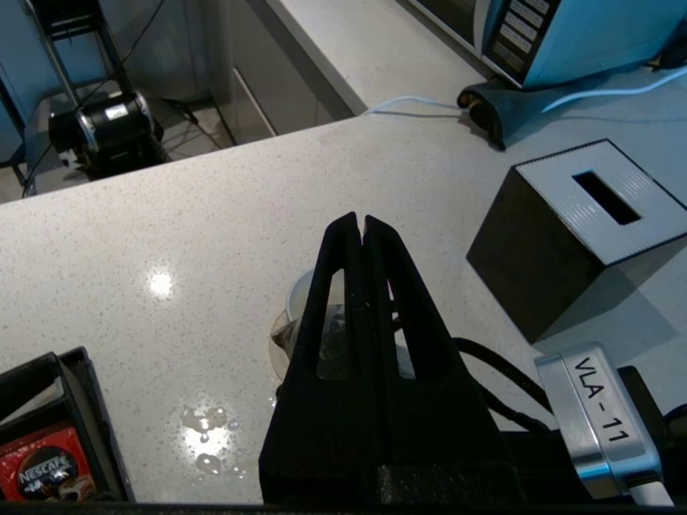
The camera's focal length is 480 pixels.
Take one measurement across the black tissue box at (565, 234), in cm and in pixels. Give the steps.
True size ≈ 19.6 cm
Edge pixels: (495, 296), (641, 169)
Apparent size = sqrt((641 - 495)^2 + (296 - 169)^2) = 194 px
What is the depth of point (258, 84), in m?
1.313
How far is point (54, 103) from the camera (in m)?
1.588
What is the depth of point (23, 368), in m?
0.376
